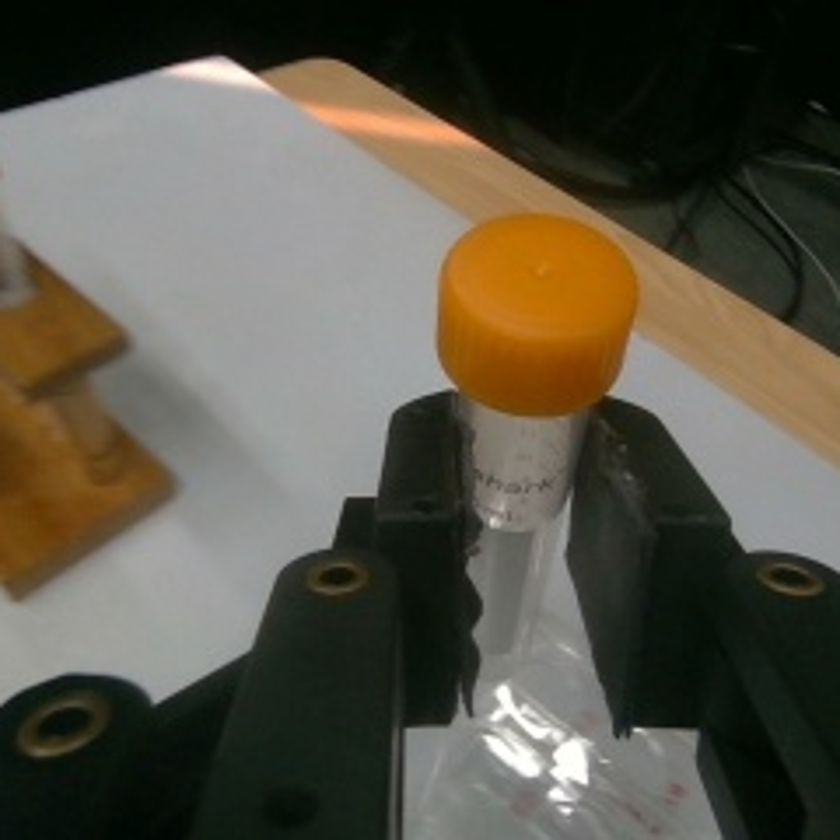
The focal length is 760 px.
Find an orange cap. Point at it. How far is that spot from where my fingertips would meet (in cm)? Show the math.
Where the fingertips would meet: at (503, 463), depth: about 11.2 cm
Orange cap: at (540, 292), depth: about 6.4 cm
Forward = object depth - fingertip depth = 6.4 - 11.2 = -4.8 cm
Right of the fingertips: about -0.1 cm
Down from the fingertips: about -1.7 cm
Distance = sqrt(forward^2 + right^2 + down^2) = sqrt((-4.8)^2 + (-0.1)^2 + (-1.7)^2) = 5.1 cm
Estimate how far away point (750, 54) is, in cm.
146.4
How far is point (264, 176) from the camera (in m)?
0.460
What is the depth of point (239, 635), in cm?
26.2
